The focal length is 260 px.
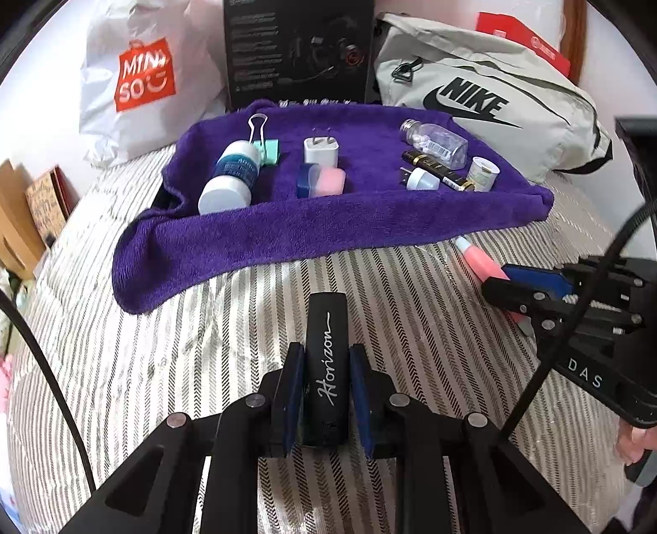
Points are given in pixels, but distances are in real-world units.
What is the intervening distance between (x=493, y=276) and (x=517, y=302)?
35mm

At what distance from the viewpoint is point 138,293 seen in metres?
0.125

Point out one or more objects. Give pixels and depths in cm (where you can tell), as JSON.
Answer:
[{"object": "purple towel", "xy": [312, 228], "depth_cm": 14.9}, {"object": "grey Nike bag", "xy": [490, 102], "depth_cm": 24.9}, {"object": "white Miniso bag", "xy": [144, 77]}, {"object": "black box", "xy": [296, 47]}]

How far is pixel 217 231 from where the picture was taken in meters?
0.137

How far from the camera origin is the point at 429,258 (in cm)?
16.9

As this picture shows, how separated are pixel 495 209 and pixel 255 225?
177 mm

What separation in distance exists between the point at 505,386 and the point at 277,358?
0.129 meters

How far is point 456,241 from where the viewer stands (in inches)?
7.14

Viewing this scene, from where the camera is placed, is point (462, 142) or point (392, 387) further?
point (462, 142)

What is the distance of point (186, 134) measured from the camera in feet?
0.738

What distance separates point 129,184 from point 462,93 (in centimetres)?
44.9

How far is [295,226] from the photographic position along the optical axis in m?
0.146

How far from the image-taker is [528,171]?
27.6cm

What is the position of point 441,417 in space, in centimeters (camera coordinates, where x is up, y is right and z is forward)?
(-4.8, 3.7, 6.8)

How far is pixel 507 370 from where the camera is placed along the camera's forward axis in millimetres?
117

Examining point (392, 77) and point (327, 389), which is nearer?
point (327, 389)

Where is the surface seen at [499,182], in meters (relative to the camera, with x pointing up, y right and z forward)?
(0.095, 0.185, 0.226)

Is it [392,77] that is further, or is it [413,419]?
[392,77]
